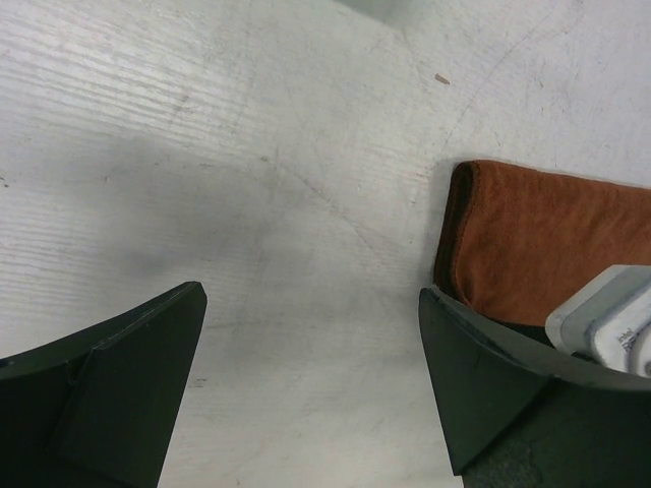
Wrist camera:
sensor-to-pixel (594, 263) distance - 343 millimetres.
pixel (482, 400) ↔ pixel (19, 189) distance - 193 millimetres.
pixel (293, 312) distance from viewpoint - 241 millimetres.
direct distance pixel (293, 312)–pixel (533, 400) - 182 millimetres.
pixel (482, 400) z distance from camera - 90 millimetres.
camera range to pixel (402, 382) - 296 millimetres.
